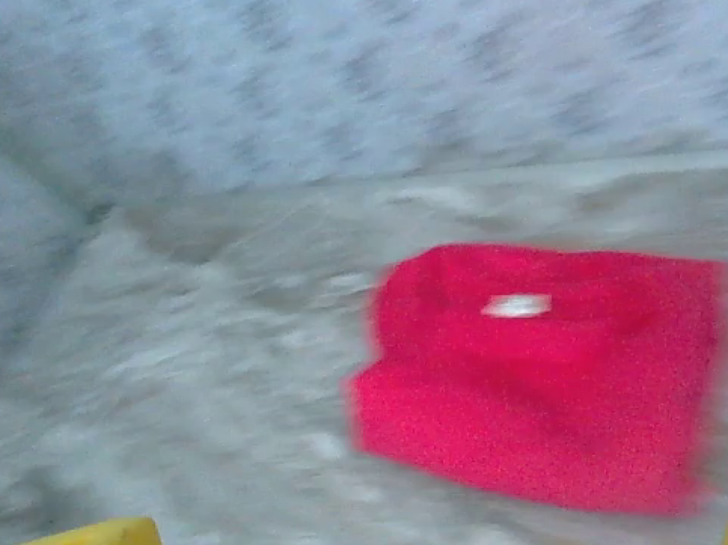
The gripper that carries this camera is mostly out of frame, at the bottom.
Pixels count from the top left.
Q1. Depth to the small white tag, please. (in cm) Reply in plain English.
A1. The small white tag appears at a camera distance of 39.8 cm.

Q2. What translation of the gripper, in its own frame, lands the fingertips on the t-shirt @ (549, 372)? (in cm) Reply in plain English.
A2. The TCP reaches the t-shirt @ (549, 372) after a tool-frame translation of 7.0 cm to the right, 11.5 cm down and 25.0 cm forward.

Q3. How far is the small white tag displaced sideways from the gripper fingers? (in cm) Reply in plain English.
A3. Lining my fingers up with the small white tag takes a sideways move of 5.3 cm to the right.

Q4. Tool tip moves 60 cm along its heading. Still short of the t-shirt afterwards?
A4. nope

